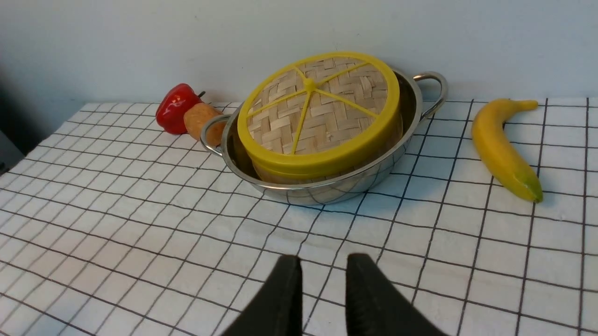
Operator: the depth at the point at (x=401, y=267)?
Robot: 45.8cm
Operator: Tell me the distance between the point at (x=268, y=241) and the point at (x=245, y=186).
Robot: 11.8cm
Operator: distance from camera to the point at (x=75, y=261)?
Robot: 59.5cm
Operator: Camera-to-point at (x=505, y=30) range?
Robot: 55.1cm
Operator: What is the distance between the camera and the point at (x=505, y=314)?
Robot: 39.6cm
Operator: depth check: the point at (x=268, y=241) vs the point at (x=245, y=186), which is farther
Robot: the point at (x=245, y=186)
